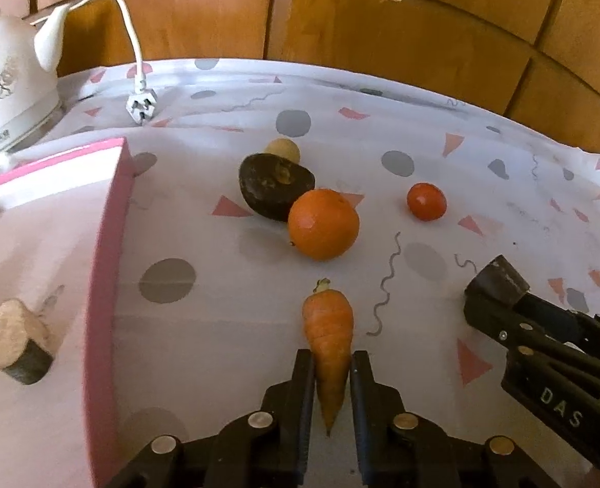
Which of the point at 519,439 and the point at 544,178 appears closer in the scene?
the point at 519,439

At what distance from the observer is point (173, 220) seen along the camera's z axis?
18.3 cm

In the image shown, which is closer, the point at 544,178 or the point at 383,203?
the point at 383,203

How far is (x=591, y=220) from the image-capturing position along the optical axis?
29.6cm

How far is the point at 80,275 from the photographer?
14.4cm

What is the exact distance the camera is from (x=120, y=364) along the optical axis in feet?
0.387

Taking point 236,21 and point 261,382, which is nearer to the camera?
point 261,382

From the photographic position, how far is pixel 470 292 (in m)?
0.161

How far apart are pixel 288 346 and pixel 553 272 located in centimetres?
23.6

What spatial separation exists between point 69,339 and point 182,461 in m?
0.100

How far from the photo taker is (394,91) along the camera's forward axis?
15.38 inches

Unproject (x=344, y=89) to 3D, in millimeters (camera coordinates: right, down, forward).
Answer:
(54, -209, 386)

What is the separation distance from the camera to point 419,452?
0.193ft

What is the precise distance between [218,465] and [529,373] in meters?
0.107

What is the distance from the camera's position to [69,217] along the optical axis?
173 millimetres

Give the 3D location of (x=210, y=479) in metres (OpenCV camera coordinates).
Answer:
(-0.021, 0.051, 0.053)

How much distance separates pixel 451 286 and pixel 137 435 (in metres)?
0.190
